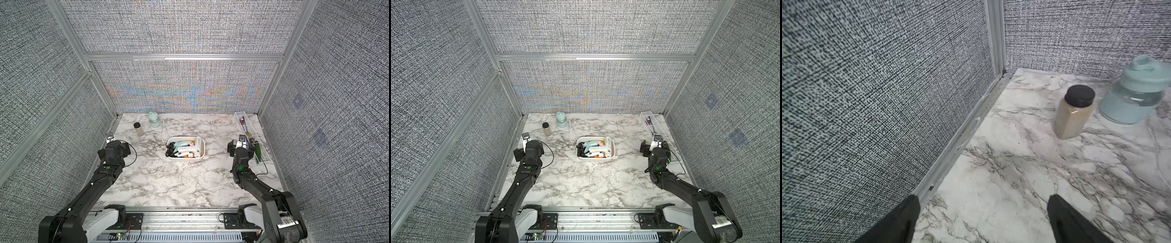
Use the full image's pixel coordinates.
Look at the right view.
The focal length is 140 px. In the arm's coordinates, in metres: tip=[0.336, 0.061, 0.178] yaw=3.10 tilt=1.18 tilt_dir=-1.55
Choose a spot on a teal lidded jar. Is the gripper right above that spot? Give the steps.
Teal lidded jar: at (1136, 94)
Where the gripper would land: (997, 227)
Offset right in the image ≈ 0.269 m
Offset up in the image ≈ 0.171 m
Image right, in the arm's axes = (cos(yaw), sin(yaw)) = (cos(3.10), sin(3.10)) = (-0.999, 0.042)
Image up, in the arm's axes = (-sin(yaw), cos(yaw)) = (-0.042, -0.999)
Move = offset right * image right + offset up * image up = 0.269 * (-0.999, 0.042) + 0.171 * (-0.042, -0.999) = (-0.276, -0.160) m
Target = tip + move = (0.336, 0.061) + (-0.276, -0.160) = (0.060, -0.099) m
Distance to move = sqrt((-0.276)^2 + (-0.160)^2) = 0.319 m
Lined up (within 0.02 m)? 0.319 >= 0.02, so no
